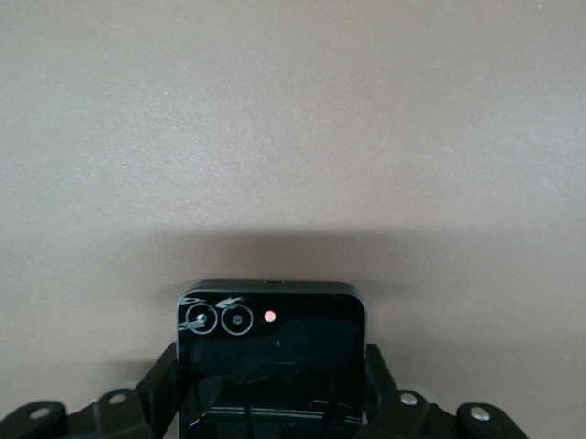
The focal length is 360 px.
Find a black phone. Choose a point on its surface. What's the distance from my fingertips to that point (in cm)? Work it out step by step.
Where the fingertips would meet: at (273, 357), depth ~ 16.4 cm
Black phone: at (271, 349), depth ~ 13.3 cm
Forward = object depth - fingertip depth = 13.3 - 16.4 = -3.1 cm
Right of the fingertips ~ 0.1 cm
Down from the fingertips ~ -1.5 cm
Straight-line distance = sqrt(forward**2 + right**2 + down**2) = sqrt((-3.1)**2 + 0.1**2 + (-1.5)**2) = 3.4 cm
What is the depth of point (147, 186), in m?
0.15
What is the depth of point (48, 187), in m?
0.14
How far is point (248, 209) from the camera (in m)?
0.15
